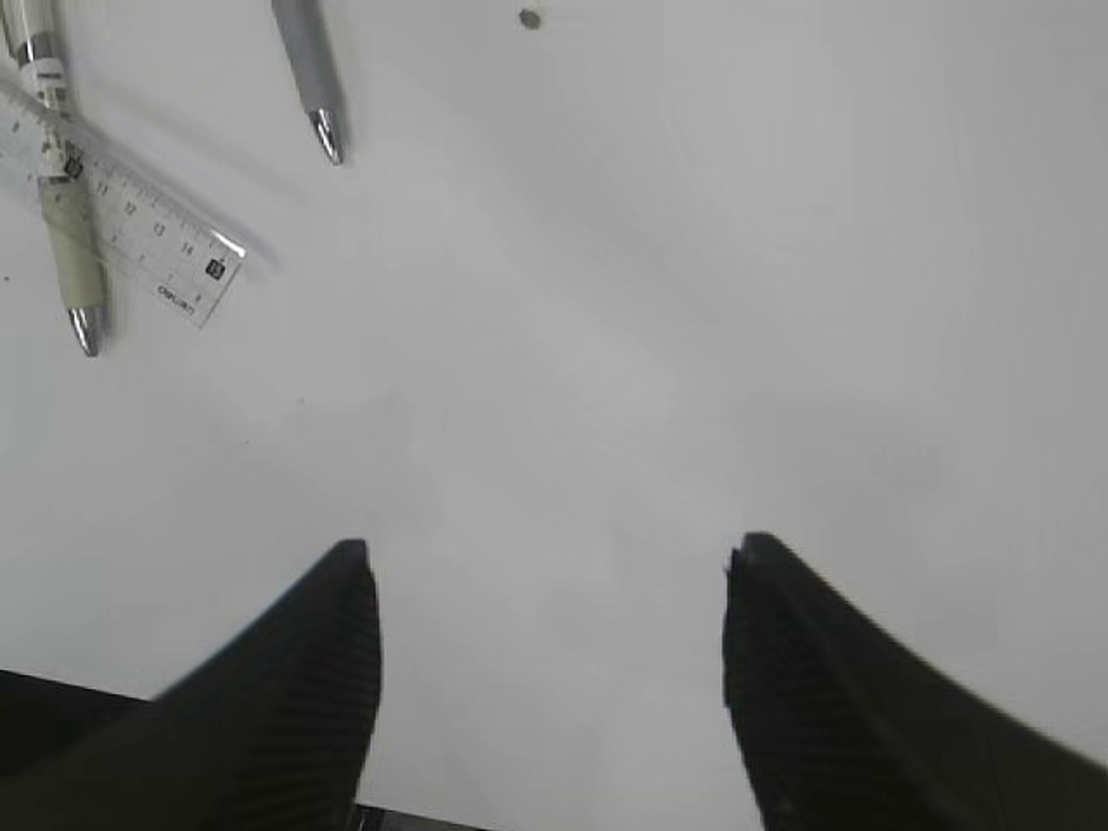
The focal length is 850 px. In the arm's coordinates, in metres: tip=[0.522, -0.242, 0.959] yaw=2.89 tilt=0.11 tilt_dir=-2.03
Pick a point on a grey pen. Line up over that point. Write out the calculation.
Grey pen: pixel (314, 77)
Spot straight below the gripper: (528, 301)
Error right in the image ≈ -0.062 m
Error up in the image ≈ 0.068 m
Image right, in the arm's axes = (cos(yaw), sin(yaw)) = (cos(2.89), sin(2.89)) = (-0.969, 0.249)
Image up, in the arm's axes = (-sin(yaw), cos(yaw)) = (-0.249, -0.969)
Move = error right · image right + error up · image up = -0.062 · (-0.969, 0.249) + 0.068 · (-0.249, -0.969) = (0.043, -0.081) m
Target = tip + move = (0.522, -0.242) + (0.043, -0.081) = (0.565, -0.323) m
Distance to move = √(0.043² + (-0.081)²) = 0.092 m
Lined up to begin with (within 0.02 m)? 0.092 ≥ 0.02, so no
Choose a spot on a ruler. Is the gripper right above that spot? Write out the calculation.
Ruler: pixel (156, 241)
Spot straight below the gripper: (528, 301)
Error right in the image ≈ -0.110 m
Error up in the image ≈ 0.021 m
Image right, in the arm's axes = (cos(yaw), sin(yaw)) = (cos(2.89), sin(2.89)) = (-0.969, 0.249)
Image up, in the arm's axes = (-sin(yaw), cos(yaw)) = (-0.249, -0.969)
Move = error right · image right + error up · image up = -0.110 · (-0.969, 0.249) + 0.021 · (-0.249, -0.969) = (0.101, -0.048) m
Target = tip + move = (0.522, -0.242) + (0.101, -0.048) = (0.623, -0.290) m
Distance to move = √(0.101² + (-0.048)²) = 0.112 m
Lined up (within 0.02 m)? 0.112 ≥ 0.02, so no
